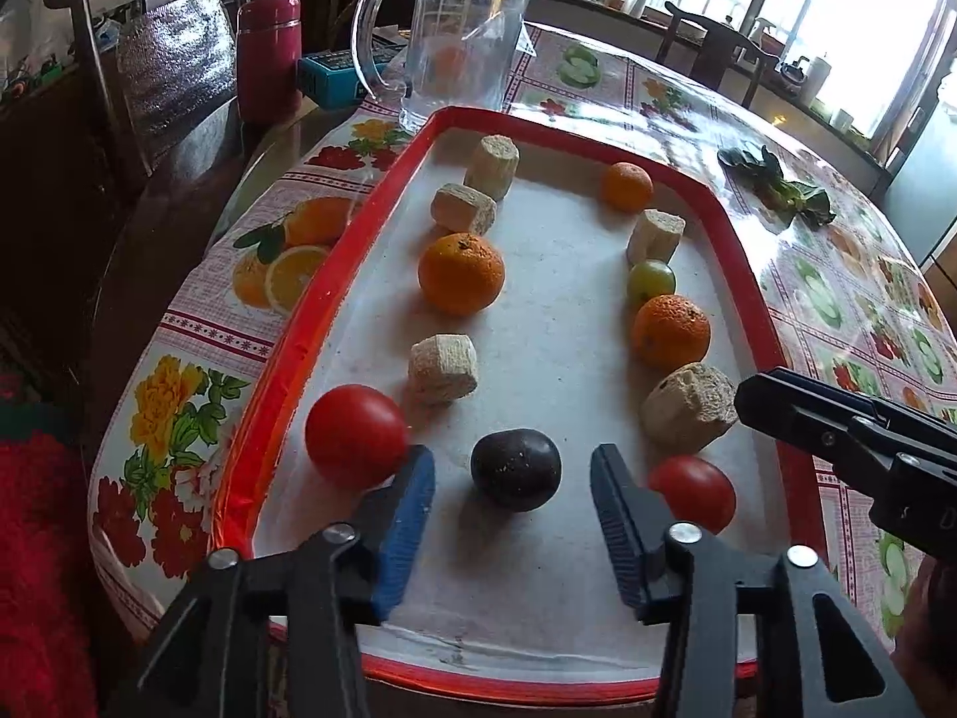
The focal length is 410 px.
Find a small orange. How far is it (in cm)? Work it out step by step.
Location: (459, 271)
Edge pixels: (423, 292), (500, 254)
Apparent size = √((500 − 423)² + (292 − 254)²) = 86 px
True size ≈ 3.5 cm
Distance from the camera = focal length × true size / apparent size = 410 × 3.5 / 86 = 16.7 cm
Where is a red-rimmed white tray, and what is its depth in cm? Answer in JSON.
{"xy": [511, 610], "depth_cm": 10.9}
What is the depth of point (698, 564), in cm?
6.5
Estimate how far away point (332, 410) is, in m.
0.108
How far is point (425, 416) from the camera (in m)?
0.142
